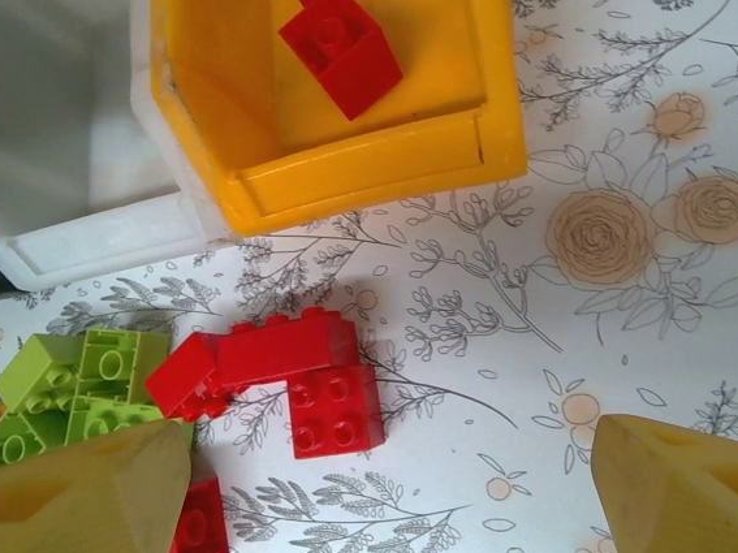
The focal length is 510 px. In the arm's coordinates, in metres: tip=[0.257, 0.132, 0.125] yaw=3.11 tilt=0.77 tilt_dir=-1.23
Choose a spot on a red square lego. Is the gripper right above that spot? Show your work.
Red square lego: pixel (337, 411)
Going straight down, the gripper lands at: (482, 411)
Error right in the picture ≈ -0.051 m
Error up in the picture ≈ 0.000 m
Picture right, in the arm's axes = (cos(yaw), sin(yaw)) = (cos(3.11), sin(3.11)) = (-1.000, 0.032)
Picture up, in the arm's axes = (-sin(yaw), cos(yaw)) = (-0.032, -1.000)
Move = error right × picture right + error up × picture up = -0.051 × (-1.000, 0.032) + 0.000 × (-0.032, -1.000) = (0.051, -0.002) m
New position = tip + move = (0.257, 0.132) + (0.051, -0.002) = (0.308, 0.130) m
Length of the move = √(0.051² + (-0.002)²) = 0.051 m
Lined up (within 0.02 m)? 0.051 ≥ 0.02, so no
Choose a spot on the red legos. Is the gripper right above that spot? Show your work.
Red legos: pixel (276, 353)
Going straight down, the gripper lands at: (482, 411)
Error right in the picture ≈ -0.071 m
Error up in the picture ≈ 0.023 m
Picture right, in the arm's axes = (cos(yaw), sin(yaw)) = (cos(3.11), sin(3.11)) = (-1.000, 0.032)
Picture up, in the arm's axes = (-sin(yaw), cos(yaw)) = (-0.032, -1.000)
Move = error right × picture right + error up × picture up = -0.071 × (-1.000, 0.032) + 0.023 × (-0.032, -1.000) = (0.070, -0.025) m
New position = tip + move = (0.257, 0.132) + (0.070, -0.025) = (0.327, 0.107) m
Length of the move = √(0.070² + (-0.025)²) = 0.074 m
Lined up (within 0.02 m)? 0.074 ≥ 0.02, so no
